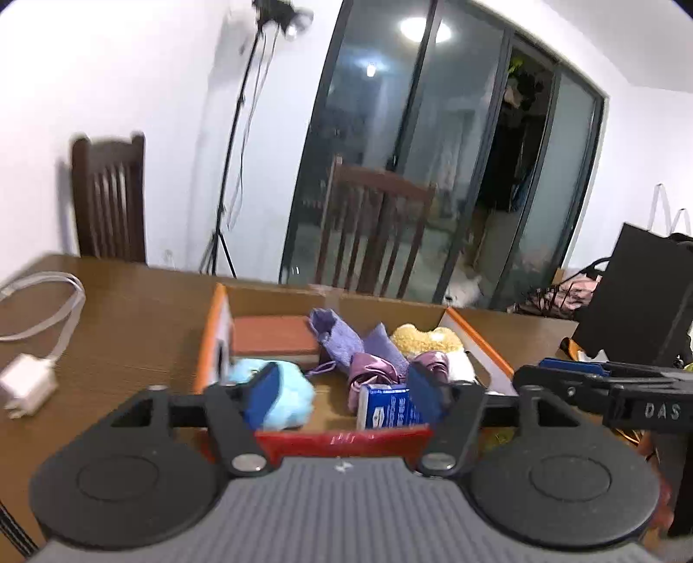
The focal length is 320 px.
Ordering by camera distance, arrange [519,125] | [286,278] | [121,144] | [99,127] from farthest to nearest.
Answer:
1. [519,125]
2. [286,278]
3. [121,144]
4. [99,127]

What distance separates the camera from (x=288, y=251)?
1989 millimetres

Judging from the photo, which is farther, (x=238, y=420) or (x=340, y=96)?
(x=340, y=96)

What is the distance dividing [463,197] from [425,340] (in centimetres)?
195.1

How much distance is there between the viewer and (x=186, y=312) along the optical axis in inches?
16.70

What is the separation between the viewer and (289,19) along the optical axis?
3.603 ft

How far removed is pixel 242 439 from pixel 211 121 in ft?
6.053

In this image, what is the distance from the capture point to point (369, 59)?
5.239 ft

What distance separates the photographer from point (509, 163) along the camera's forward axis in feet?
8.245

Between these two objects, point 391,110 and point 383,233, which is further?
point 391,110

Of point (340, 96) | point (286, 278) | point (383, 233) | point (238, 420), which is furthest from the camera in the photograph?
point (286, 278)

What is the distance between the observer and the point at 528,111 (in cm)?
239.4

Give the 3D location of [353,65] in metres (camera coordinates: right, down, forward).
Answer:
(0.051, -1.336, 1.602)

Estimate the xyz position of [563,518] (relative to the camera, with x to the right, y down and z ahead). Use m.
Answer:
(0.038, 0.040, 0.036)

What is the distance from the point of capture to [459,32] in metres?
1.539

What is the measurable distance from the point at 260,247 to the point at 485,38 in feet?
6.920

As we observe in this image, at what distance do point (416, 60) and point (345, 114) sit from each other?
1.989 feet

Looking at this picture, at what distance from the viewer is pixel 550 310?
1862 mm

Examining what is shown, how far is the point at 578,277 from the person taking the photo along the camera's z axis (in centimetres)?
185.0

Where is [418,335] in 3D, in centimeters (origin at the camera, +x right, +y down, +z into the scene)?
(9.6, 6.1, 41.2)

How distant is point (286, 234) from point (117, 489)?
1.895 m

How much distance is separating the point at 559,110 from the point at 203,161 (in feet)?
8.454

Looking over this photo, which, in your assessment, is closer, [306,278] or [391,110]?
[391,110]
